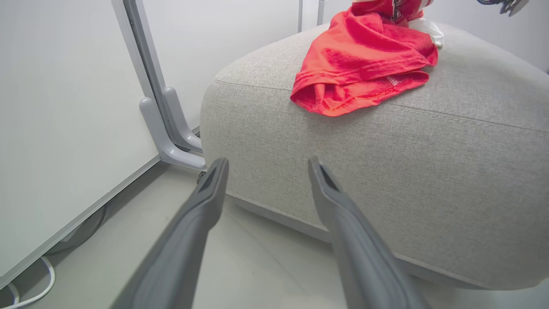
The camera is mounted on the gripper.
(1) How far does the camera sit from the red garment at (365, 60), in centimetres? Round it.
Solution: 24 centimetres
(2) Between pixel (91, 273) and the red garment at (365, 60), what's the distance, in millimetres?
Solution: 624 millimetres
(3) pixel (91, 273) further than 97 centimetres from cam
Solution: no
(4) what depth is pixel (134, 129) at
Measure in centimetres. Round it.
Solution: 51 centimetres
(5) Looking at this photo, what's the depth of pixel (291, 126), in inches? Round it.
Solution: 11 inches
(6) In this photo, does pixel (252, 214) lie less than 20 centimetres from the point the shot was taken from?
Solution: no
